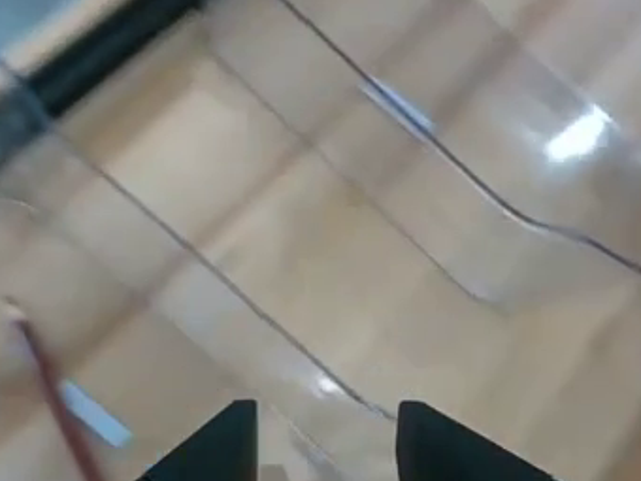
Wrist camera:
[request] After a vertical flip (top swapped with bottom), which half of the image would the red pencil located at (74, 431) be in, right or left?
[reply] left
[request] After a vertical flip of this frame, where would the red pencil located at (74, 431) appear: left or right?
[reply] left
